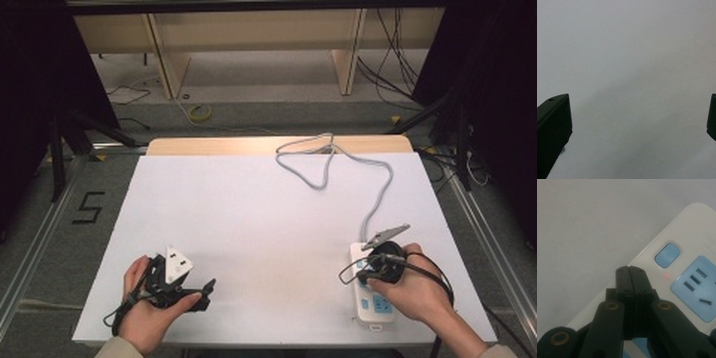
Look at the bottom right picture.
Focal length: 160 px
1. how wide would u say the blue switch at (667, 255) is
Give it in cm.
1.2 cm
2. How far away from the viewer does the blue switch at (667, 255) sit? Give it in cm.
11.6 cm
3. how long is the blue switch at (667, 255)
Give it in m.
0.019 m
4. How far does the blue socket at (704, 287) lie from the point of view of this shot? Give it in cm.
10.9 cm
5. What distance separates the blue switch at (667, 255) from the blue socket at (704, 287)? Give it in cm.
3.2 cm
